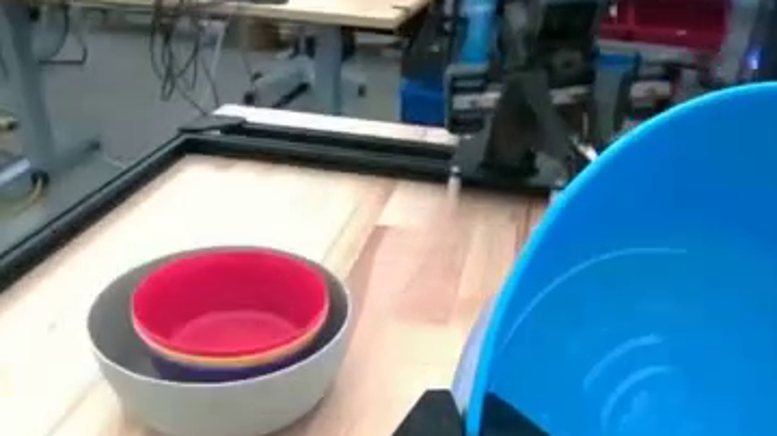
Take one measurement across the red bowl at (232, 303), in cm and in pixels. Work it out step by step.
True span ≈ 12.0 cm
Opposite edges: (132, 314), (326, 296)
Span in the image = sqrt((326 - 132)^2 + (314 - 296)^2) = 195 px
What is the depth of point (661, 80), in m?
0.585
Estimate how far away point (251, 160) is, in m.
0.826
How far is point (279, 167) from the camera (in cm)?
81.1
